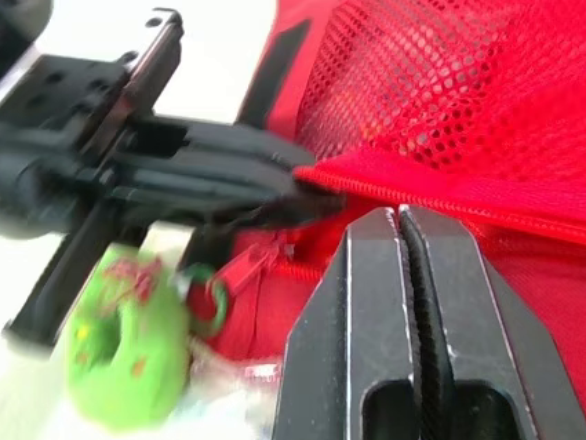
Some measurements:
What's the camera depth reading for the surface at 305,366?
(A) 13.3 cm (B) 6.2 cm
B
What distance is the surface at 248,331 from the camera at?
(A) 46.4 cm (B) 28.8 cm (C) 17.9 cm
C
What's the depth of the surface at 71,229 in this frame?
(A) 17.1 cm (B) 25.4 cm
A
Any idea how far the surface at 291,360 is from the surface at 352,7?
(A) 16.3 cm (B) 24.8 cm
A
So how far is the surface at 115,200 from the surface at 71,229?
1.6 cm
